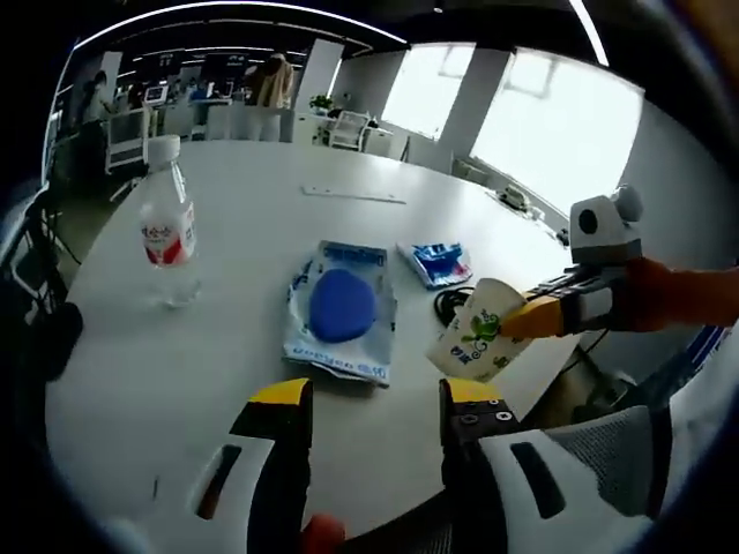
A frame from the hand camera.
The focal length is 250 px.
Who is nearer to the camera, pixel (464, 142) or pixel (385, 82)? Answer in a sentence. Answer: The closer one is pixel (464, 142).
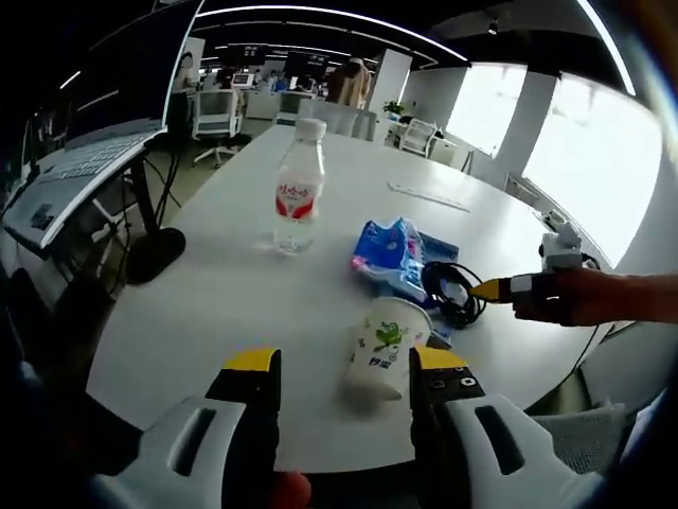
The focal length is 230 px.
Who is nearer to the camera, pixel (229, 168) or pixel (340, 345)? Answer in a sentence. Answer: The closer one is pixel (340, 345).
